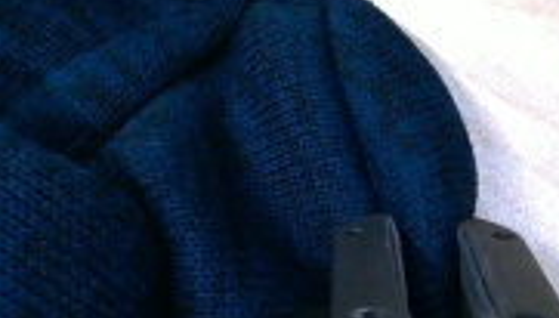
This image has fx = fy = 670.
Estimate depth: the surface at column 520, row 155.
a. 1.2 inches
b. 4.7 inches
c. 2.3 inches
b

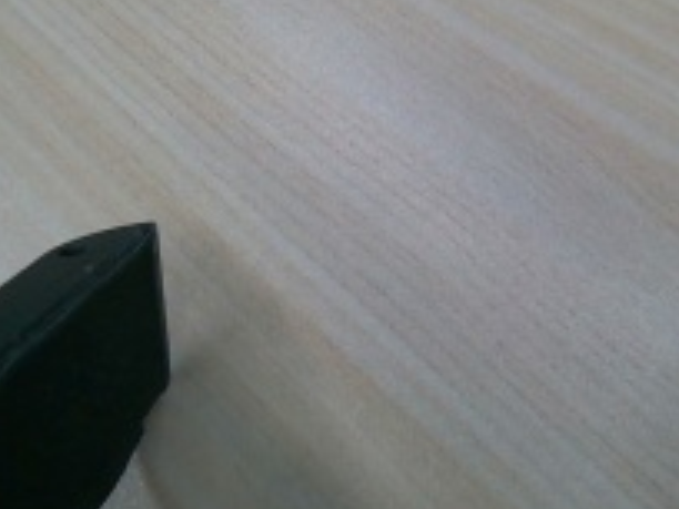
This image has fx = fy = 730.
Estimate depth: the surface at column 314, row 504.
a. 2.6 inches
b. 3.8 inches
b

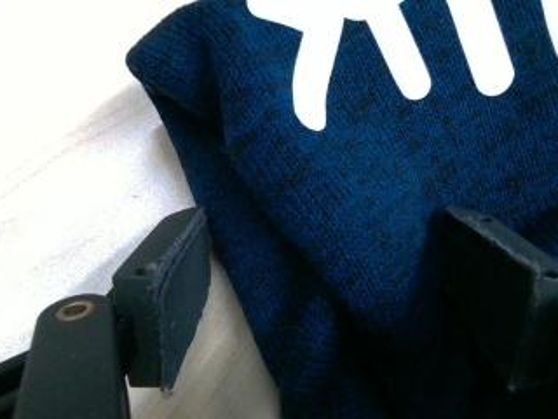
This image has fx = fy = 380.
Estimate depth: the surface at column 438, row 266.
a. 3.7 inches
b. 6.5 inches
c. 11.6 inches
a

